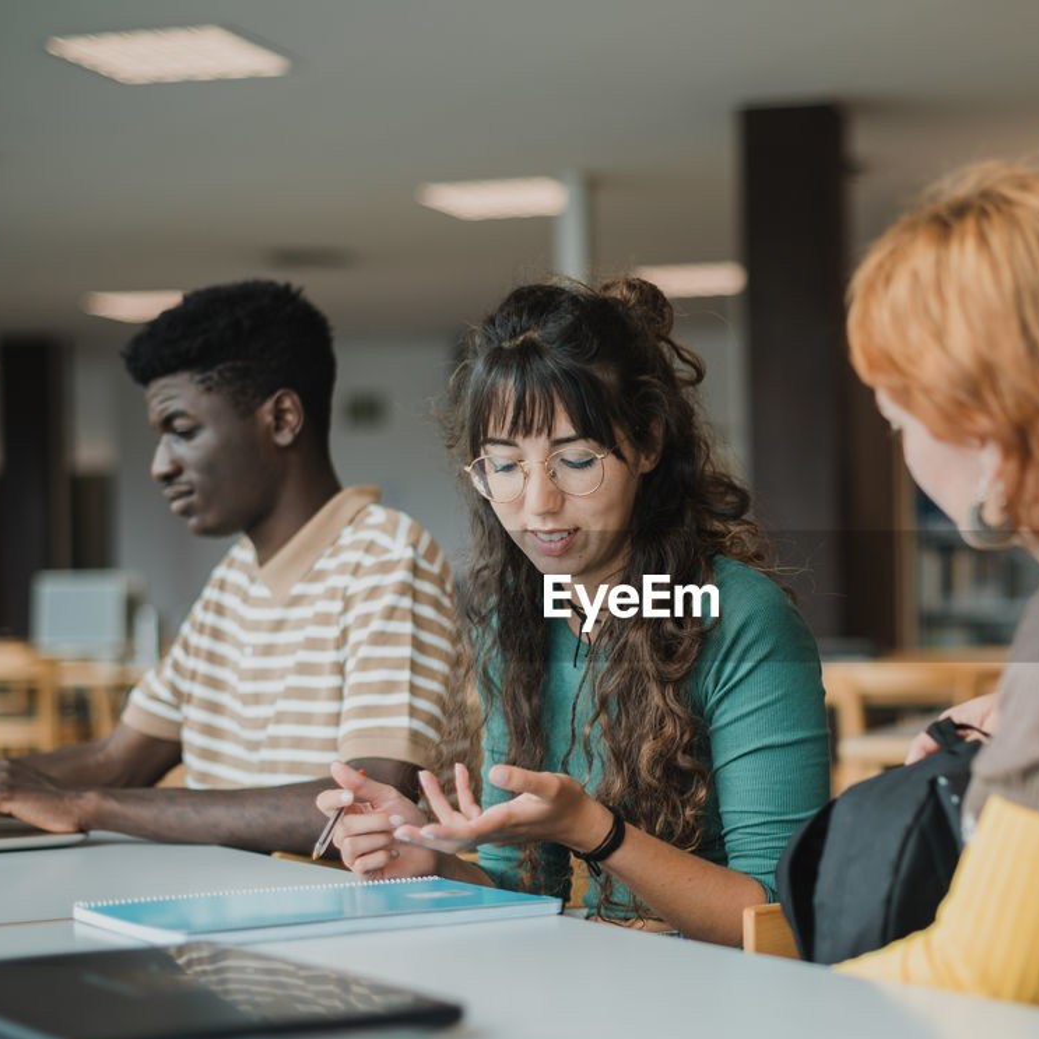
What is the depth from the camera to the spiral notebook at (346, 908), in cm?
132.6
